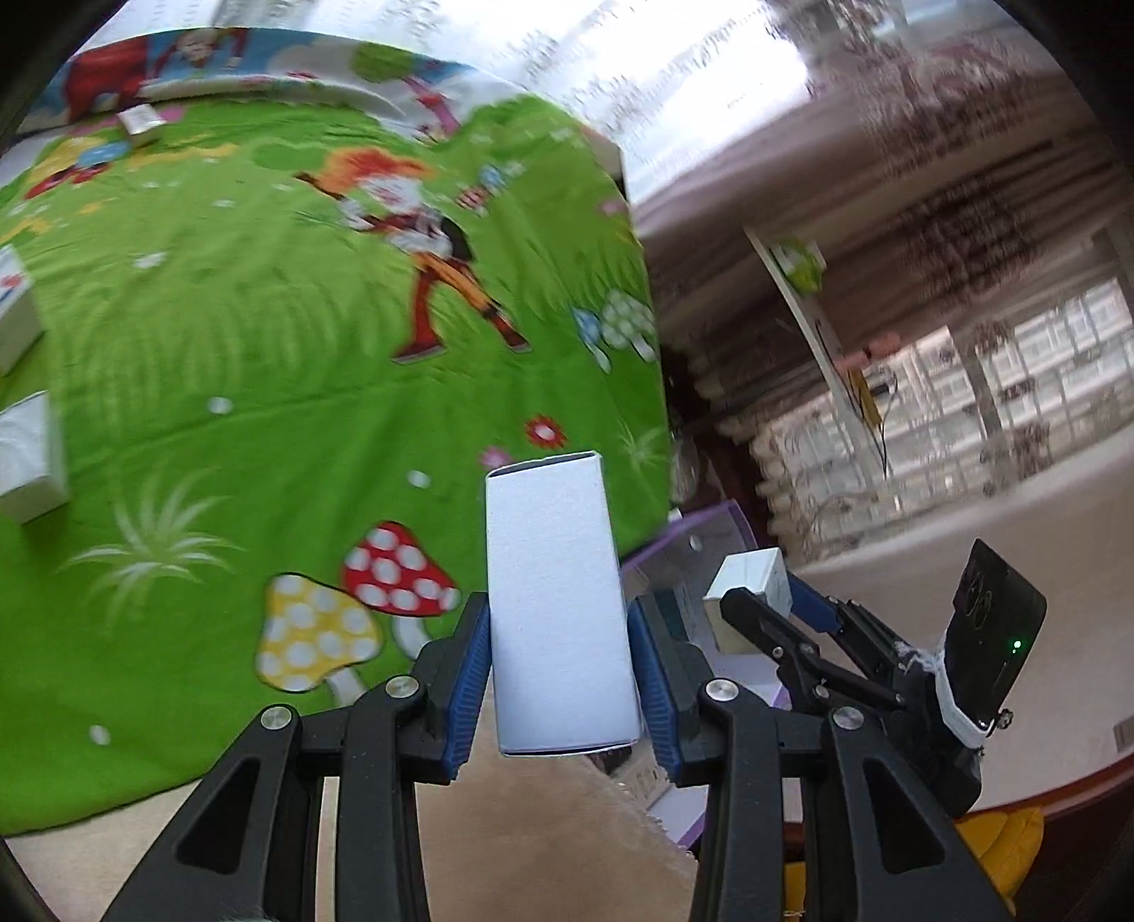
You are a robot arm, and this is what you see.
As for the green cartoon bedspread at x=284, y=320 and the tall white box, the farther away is the green cartoon bedspread.
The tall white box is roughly three centimetres across.
